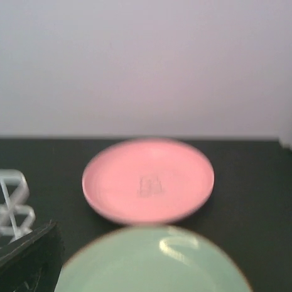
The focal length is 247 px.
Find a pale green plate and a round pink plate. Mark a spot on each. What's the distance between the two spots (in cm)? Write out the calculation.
Pale green plate: at (154, 267), depth: about 26.7 cm
Round pink plate: at (148, 181), depth: about 39.9 cm
Difference across the image: about 8.1 cm
Depth difference = 39.9 - 26.7 = 13.2 cm
Distance = sqrt(difference across the image^2 + depth difference^2) = sqrt(8.1^2 + 13.2^2) = 15.5 cm
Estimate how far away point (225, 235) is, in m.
0.314
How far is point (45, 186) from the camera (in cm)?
39.0
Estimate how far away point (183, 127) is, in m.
0.524
